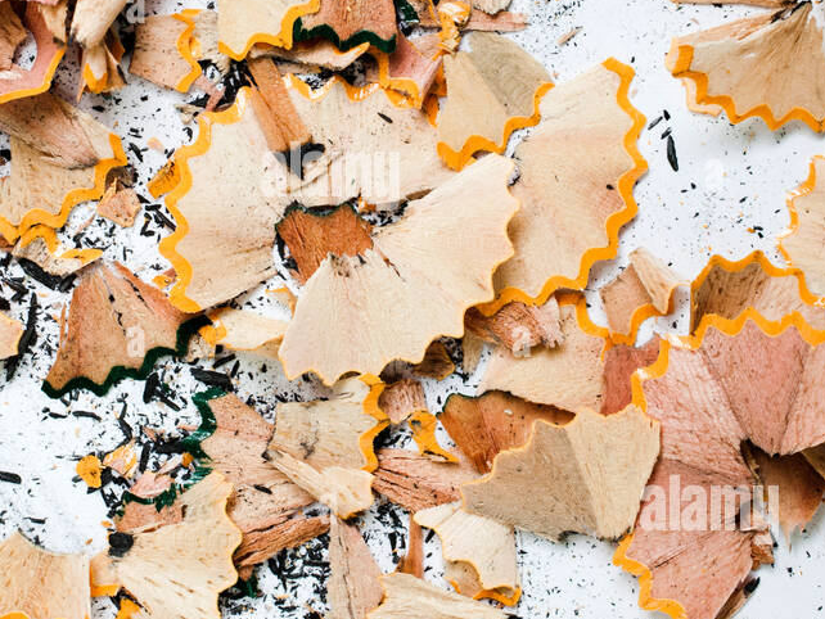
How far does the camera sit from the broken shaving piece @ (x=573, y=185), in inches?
I'd say 5.2 inches.
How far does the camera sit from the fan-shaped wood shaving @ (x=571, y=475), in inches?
I'd say 5.1 inches.
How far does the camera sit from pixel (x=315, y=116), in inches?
I'd say 5.2 inches.
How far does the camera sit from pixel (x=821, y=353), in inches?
I'd say 5.0 inches.
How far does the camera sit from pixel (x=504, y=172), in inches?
I'd say 5.1 inches.
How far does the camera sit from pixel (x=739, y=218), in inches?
I'd say 5.2 inches.
